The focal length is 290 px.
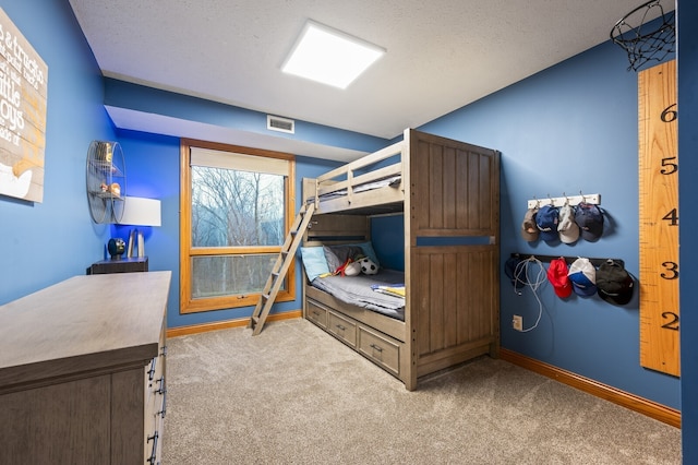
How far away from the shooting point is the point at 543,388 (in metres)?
2.12

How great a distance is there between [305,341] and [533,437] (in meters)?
2.04

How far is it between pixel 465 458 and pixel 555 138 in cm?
234

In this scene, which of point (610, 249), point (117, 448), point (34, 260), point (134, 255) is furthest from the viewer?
point (134, 255)

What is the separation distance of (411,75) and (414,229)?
4.56 ft

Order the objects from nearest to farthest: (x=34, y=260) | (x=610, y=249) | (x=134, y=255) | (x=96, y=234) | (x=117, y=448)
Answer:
(x=117, y=448), (x=34, y=260), (x=610, y=249), (x=96, y=234), (x=134, y=255)

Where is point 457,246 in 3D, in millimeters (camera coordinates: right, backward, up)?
(915, -2434, -115)

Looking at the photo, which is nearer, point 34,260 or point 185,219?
point 34,260

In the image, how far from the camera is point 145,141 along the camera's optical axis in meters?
3.13

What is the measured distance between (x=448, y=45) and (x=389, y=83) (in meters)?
0.65

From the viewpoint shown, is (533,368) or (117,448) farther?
(533,368)

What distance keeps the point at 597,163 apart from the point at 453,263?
1.23 m

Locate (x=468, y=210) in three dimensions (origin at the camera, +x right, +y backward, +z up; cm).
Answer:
(103, -249, 19)

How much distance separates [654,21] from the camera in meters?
1.83

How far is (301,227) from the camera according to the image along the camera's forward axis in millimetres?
3494

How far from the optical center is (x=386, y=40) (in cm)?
205

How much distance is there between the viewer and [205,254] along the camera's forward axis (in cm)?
341

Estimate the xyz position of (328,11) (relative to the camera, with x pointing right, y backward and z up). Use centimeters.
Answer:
(-12, -178, 136)

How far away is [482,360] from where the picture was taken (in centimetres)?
258

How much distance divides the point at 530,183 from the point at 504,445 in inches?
76.6

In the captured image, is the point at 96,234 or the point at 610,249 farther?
the point at 96,234

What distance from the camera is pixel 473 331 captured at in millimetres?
2516

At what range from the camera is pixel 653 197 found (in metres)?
1.80
